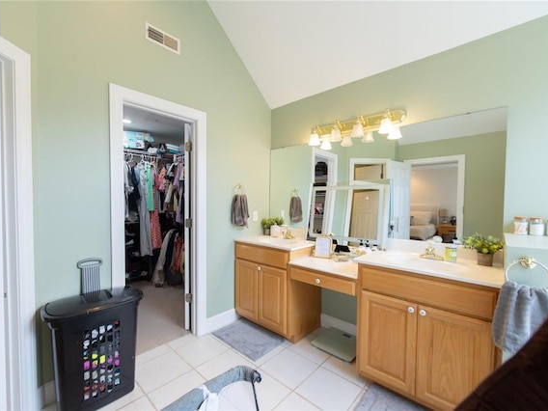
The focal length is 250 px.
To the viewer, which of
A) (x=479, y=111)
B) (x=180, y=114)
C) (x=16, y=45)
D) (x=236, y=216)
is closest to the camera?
(x=16, y=45)

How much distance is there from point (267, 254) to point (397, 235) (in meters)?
1.23

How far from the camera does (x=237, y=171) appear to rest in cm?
281

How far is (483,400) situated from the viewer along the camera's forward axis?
0.95 feet

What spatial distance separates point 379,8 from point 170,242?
3.78 m

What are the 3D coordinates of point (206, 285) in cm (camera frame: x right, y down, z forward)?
(-69, 82, 256)

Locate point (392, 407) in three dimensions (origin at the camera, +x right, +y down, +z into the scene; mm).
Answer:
(787, 1343, 1624)

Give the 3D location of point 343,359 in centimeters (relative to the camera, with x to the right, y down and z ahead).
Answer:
(60, 131, 209)

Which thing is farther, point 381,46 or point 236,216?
point 236,216

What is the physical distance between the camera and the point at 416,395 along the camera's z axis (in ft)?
5.18

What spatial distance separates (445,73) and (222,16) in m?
2.16

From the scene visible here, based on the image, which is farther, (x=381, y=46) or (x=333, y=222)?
(x=333, y=222)

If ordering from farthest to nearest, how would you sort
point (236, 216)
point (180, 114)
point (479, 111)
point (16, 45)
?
point (236, 216) > point (180, 114) > point (479, 111) > point (16, 45)

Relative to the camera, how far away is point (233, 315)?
2791mm

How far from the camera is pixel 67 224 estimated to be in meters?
1.74

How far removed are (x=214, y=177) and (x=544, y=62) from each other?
8.66 feet

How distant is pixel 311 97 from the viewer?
9.03 ft

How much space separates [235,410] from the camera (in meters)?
1.63

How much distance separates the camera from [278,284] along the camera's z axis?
238 centimetres

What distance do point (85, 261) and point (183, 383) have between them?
3.78 feet

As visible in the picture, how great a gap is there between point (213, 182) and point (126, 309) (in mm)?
1346

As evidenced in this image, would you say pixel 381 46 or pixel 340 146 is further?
pixel 340 146

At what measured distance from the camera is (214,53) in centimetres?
257
